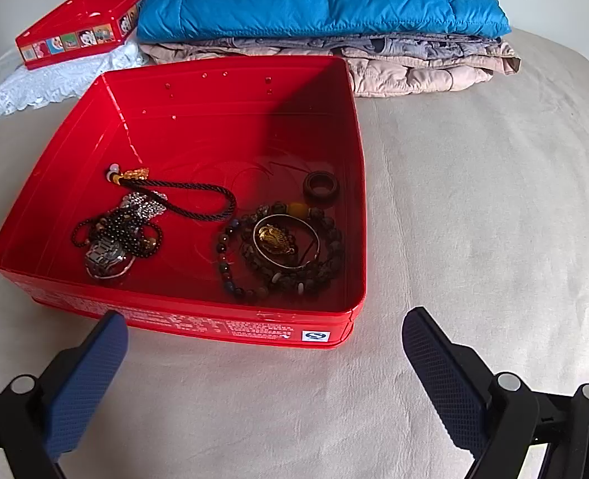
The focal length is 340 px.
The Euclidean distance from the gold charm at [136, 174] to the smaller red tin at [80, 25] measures 31.7 cm.
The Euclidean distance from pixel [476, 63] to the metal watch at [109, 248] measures 44.1 cm.
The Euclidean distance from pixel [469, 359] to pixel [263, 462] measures 14.9 cm.
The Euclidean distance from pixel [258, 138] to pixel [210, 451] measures 26.3 cm.
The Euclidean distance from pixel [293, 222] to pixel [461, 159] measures 17.6 cm.
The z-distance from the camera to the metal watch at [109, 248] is 23.2 cm.
